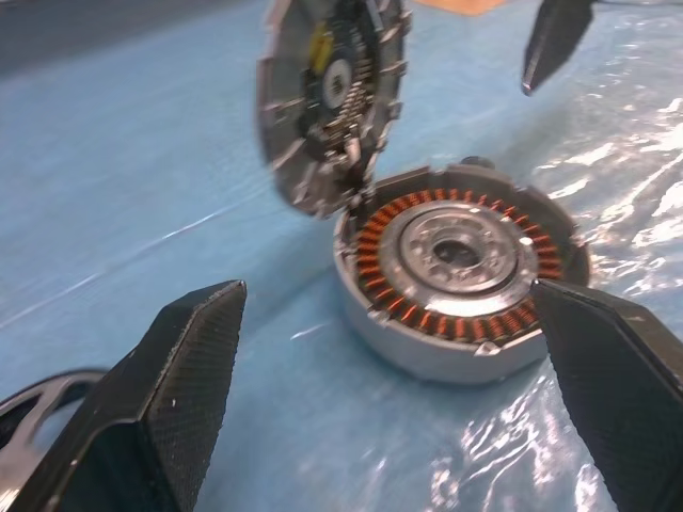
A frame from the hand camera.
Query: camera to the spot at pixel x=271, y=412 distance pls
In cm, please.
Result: 13.9 centimeters, roughly.
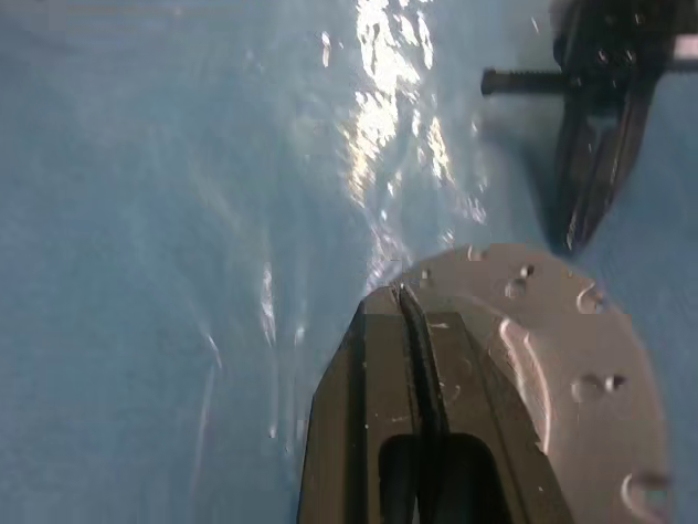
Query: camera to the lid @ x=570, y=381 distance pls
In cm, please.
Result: 8.9 centimeters, roughly.
